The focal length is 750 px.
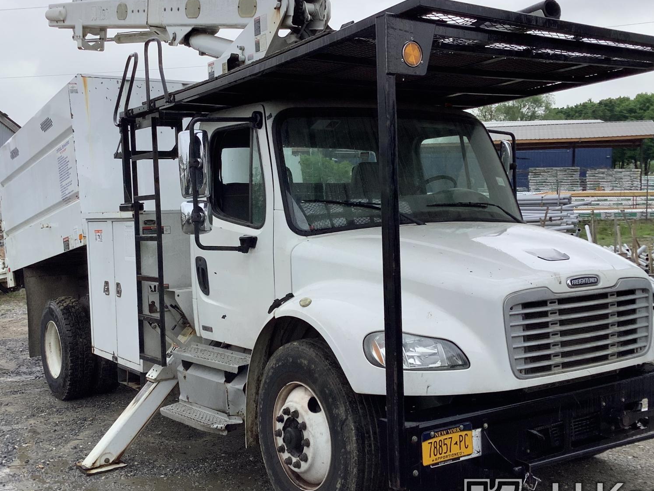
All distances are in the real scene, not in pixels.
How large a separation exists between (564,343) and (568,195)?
23.0 m

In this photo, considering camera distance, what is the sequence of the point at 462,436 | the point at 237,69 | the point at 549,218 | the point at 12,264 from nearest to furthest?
1. the point at 462,436
2. the point at 237,69
3. the point at 12,264
4. the point at 549,218

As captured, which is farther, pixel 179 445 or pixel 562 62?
pixel 179 445

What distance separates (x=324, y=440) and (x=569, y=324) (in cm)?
144

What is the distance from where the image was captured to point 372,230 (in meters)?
4.62

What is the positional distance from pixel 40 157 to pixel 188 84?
2044 millimetres

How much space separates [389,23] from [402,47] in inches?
4.7

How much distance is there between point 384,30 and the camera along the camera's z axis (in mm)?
3350

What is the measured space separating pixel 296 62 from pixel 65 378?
4548 millimetres

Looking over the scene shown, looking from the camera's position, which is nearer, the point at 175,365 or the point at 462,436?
the point at 462,436

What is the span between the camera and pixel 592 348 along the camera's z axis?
4.01 m

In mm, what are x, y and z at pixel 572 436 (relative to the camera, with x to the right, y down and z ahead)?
(1279, 993, 3914)

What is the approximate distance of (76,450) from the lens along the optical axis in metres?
5.98

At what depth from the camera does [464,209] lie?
5.03 metres

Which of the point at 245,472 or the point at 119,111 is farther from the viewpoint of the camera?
the point at 119,111

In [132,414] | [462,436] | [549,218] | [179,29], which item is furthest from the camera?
[549,218]

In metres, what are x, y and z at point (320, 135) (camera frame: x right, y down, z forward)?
(-0.04, -0.71, 4.86)

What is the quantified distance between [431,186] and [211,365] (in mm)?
1925

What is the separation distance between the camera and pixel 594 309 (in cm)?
400

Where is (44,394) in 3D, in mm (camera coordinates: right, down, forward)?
(-2974, 1566, 7841)

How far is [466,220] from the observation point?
493 centimetres

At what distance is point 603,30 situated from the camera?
3.95m

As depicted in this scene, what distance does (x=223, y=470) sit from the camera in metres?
5.39
